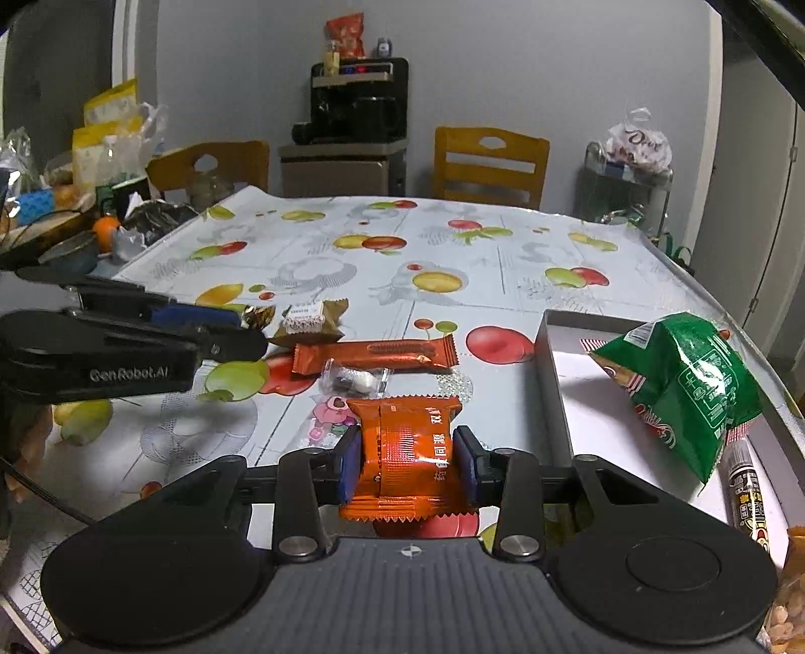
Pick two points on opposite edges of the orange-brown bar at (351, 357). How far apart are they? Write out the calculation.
Real span ≈ 12.2 cm
Opposite edges: (293, 361), (455, 352)
Span in the image = sqrt((455 - 293)^2 + (361 - 352)^2) = 162 px
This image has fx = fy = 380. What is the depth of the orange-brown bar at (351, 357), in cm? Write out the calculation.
Depth = focal length * real span / span in the image = 380 * 12.2 / 162 = 28.6 cm
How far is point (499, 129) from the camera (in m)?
1.196
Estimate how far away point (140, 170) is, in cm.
65.5
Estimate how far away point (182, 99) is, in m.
0.956
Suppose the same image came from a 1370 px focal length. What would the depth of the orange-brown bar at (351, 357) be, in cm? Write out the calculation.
Depth = focal length * real span / span in the image = 1370 * 12.2 / 162 = 103.2 cm
